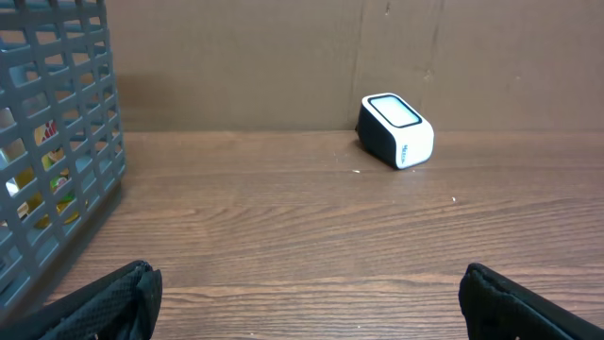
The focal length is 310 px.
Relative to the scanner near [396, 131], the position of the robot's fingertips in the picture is lower.
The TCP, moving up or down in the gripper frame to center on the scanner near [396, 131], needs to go 8.3cm down.
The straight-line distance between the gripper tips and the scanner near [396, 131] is 41.9cm.
